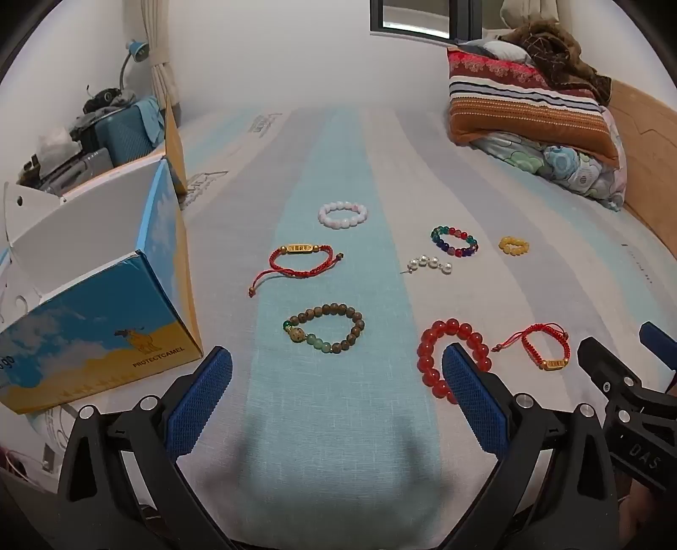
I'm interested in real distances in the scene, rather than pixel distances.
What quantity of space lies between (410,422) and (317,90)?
1264 millimetres

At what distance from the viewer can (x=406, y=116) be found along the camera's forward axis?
0.930 meters

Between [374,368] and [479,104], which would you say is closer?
[374,368]

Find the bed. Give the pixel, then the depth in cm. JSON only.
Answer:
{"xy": [339, 423], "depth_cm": 16.8}

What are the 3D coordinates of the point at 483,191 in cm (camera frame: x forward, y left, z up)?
(46.9, -31.4, 18.5)

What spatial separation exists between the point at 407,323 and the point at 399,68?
3.993ft

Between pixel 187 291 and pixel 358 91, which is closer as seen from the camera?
pixel 187 291

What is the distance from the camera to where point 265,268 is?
27.8cm

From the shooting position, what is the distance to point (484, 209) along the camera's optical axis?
0.403m

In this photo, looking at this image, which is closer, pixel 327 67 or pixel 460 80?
pixel 460 80

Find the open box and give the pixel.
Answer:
(106, 322)

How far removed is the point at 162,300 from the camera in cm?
14.7

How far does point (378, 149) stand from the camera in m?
0.638

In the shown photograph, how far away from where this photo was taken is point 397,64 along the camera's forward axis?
0.867 meters

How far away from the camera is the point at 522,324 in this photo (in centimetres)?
22.2

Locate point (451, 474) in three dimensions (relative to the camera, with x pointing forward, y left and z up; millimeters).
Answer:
(133, -82, -140)

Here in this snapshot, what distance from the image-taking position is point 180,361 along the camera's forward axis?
0.188m

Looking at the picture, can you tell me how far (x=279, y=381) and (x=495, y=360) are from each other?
0.619 ft

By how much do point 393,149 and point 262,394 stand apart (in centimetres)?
67.7
